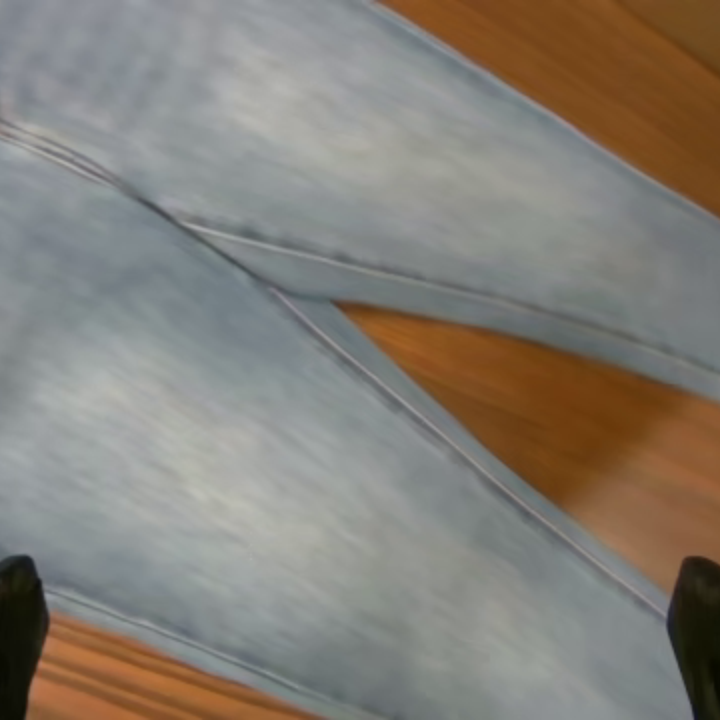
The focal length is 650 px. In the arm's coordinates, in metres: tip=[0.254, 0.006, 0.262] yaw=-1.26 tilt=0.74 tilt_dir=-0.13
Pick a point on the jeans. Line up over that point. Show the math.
Jeans: at (67, 197)
Going straight down, the gripper lands at: (172, 517)
Gap right in the image: about -0.069 m
Gap up in the image: about 0.172 m
Image right, in the arm's axes = (cos(yaw), sin(yaw)) = (cos(-1.26), sin(-1.26)) = (0.306, -0.952)
Image up, in the arm's axes = (-sin(yaw), cos(yaw)) = (0.952, 0.306)
Move = gap right * image right + gap up * image up = -0.069 * (0.306, -0.952) + 0.172 * (0.952, 0.306) = (0.143, 0.118) m
Target = tip + move = (0.254, 0.006) + (0.143, 0.118) = (0.397, 0.124) m
Distance to move = sqrt(0.143^2 + 0.118^2) = 0.185 m
Lined up before the move (within 0.02 m)? 0.185 >= 0.02, so no
